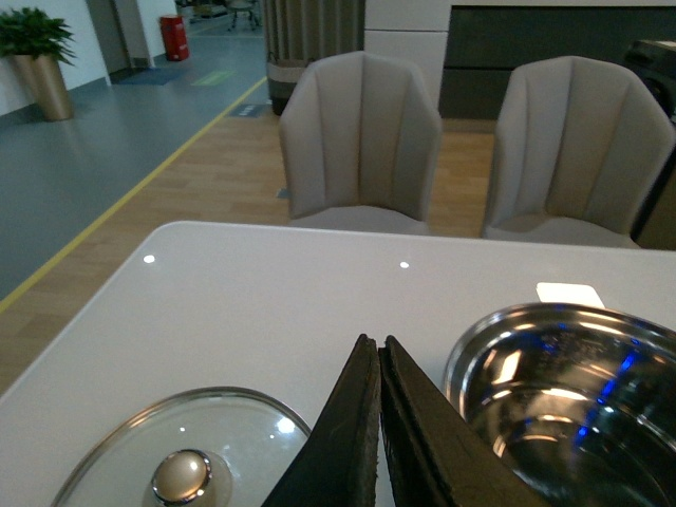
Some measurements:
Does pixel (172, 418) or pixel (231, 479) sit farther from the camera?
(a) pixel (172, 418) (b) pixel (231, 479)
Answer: a
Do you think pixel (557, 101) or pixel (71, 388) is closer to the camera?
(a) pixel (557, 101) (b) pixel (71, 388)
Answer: b
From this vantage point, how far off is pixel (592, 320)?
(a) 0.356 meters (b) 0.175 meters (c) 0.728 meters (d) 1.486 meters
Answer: a
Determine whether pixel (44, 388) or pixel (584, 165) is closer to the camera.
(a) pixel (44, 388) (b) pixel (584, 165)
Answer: a
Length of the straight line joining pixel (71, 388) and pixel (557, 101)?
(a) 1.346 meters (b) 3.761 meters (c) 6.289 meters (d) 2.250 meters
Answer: a
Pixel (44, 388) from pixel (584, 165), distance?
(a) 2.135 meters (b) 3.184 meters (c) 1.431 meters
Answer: c
